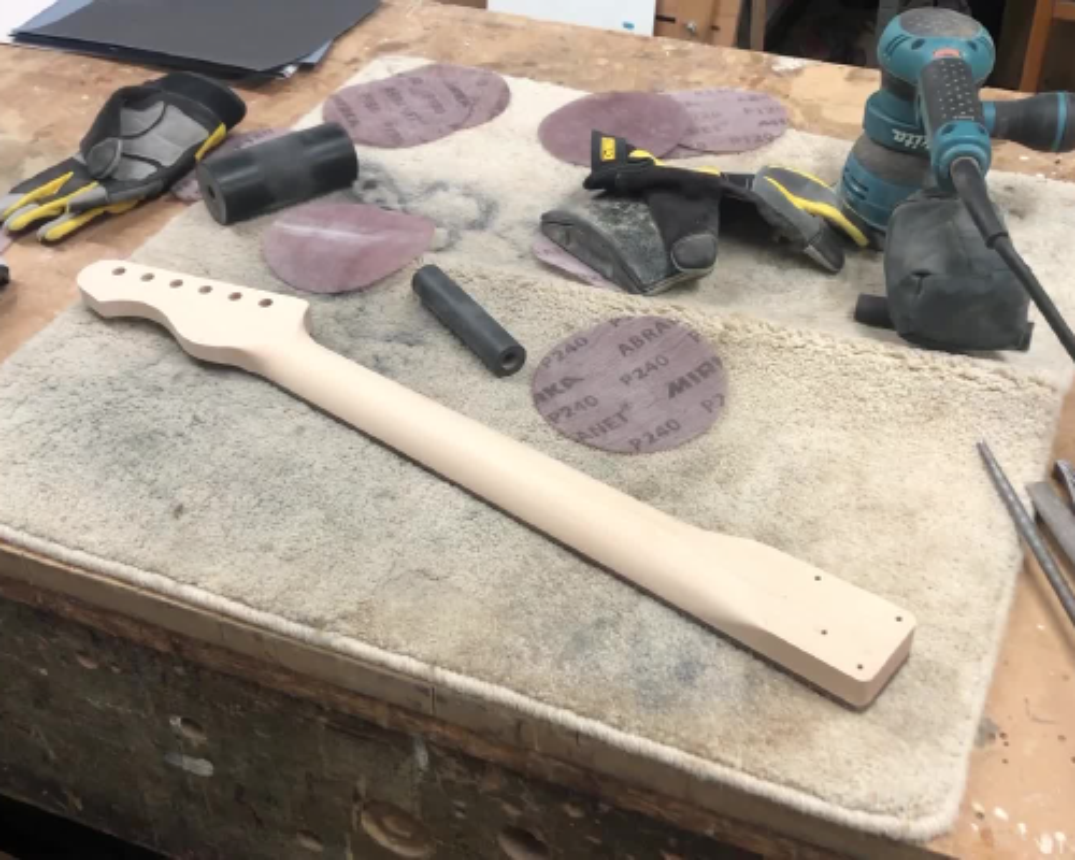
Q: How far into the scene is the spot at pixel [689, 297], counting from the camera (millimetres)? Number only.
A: 1217
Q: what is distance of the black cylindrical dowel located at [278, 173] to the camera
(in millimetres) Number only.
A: 1297
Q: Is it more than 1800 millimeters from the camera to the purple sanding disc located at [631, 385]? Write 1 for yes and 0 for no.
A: 0
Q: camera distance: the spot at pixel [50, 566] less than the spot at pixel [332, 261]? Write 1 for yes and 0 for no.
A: 1
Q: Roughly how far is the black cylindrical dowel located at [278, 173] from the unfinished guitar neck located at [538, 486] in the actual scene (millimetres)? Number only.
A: 401
